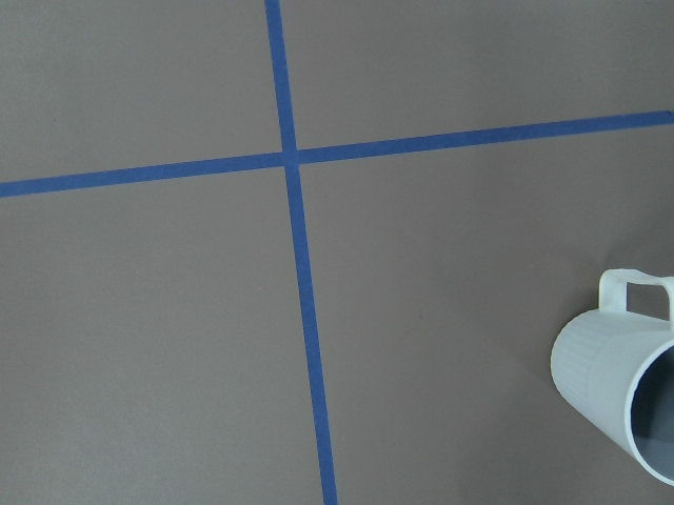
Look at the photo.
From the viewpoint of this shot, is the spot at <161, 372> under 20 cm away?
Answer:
no
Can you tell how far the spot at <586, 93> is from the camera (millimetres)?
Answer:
336 mm
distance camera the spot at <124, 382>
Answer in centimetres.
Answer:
34.3 cm
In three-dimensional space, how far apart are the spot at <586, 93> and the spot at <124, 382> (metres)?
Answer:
0.377 m
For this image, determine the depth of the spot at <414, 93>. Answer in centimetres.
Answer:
33.5 cm
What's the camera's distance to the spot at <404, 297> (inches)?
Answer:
13.5 in
